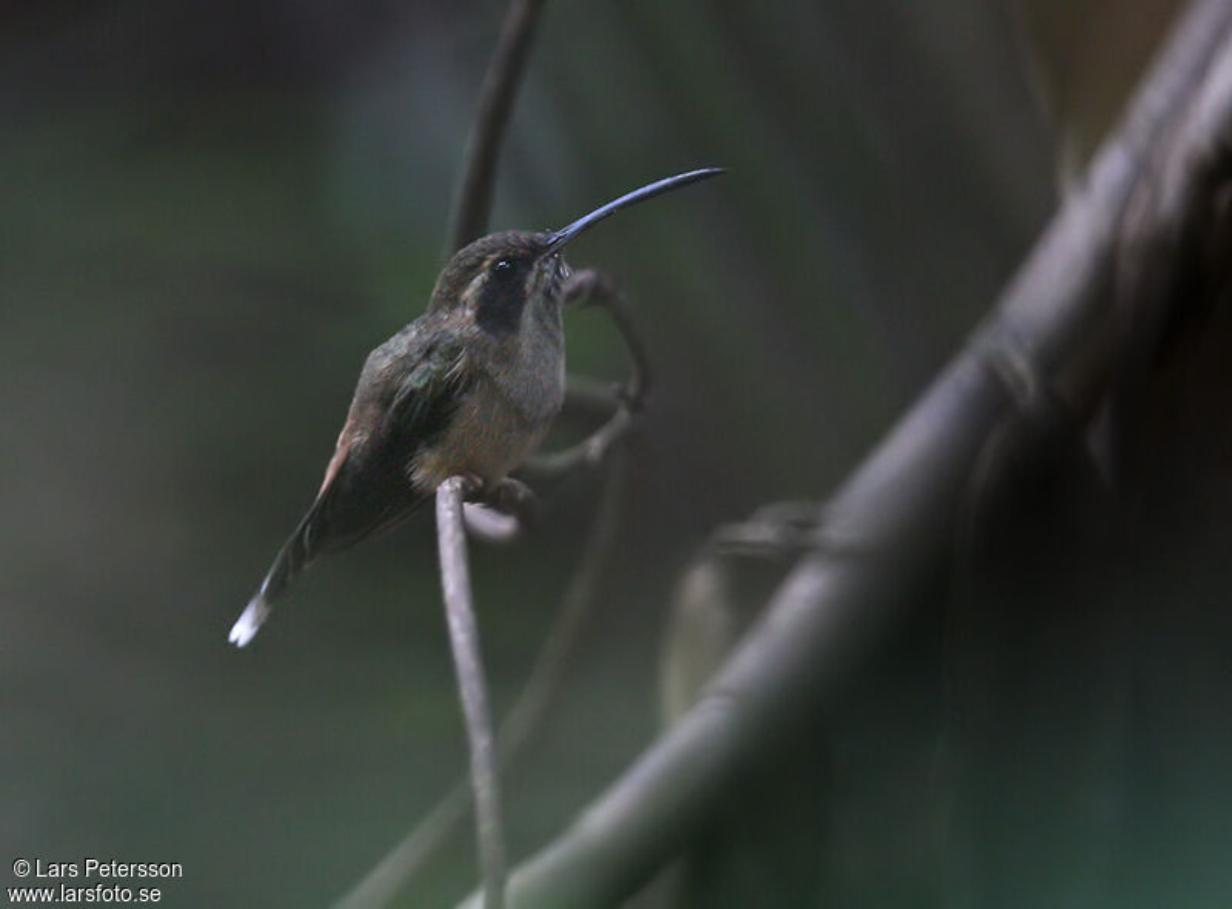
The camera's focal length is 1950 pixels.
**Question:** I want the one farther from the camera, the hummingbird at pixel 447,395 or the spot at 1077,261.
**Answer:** The spot at 1077,261.

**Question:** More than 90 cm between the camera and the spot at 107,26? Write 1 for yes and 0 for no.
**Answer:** 0

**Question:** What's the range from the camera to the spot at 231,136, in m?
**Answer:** 0.395 m.

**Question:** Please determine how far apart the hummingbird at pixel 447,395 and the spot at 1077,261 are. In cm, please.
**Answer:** 20.8 cm.

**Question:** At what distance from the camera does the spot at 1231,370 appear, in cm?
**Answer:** 46.0 cm.

